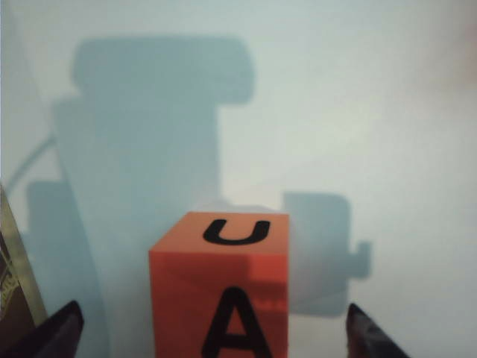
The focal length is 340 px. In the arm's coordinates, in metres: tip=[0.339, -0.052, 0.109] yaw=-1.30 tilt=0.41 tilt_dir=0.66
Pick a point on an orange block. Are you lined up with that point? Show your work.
Orange block: pixel (220, 286)
Going straight down, the gripper lands at: (232, 275)
Gap right in the picture ≈ -0.004 m
Gap up in the picture ≈ -0.005 m
Picture right, in the arm's axes = (cos(yaw), sin(yaw)) = (cos(-1.30), sin(-1.30)) = (0.267, -0.964)
Picture up, in the arm's axes = (-sin(yaw), cos(yaw)) = (0.964, 0.267)
Move = gap right * picture right + gap up * picture up = -0.004 * (0.267, -0.964) + (-0.005) * (0.964, 0.267) = (-0.006, 0.003) m
Target = tip + move = (0.339, -0.052) + (-0.006, 0.003) = (0.333, -0.049) m
Distance to move = sqrt((-0.006)^2 + 0.003^2) = 0.007 m
Lined up (within 0.02 m)? 0.007 < 0.02, so yes
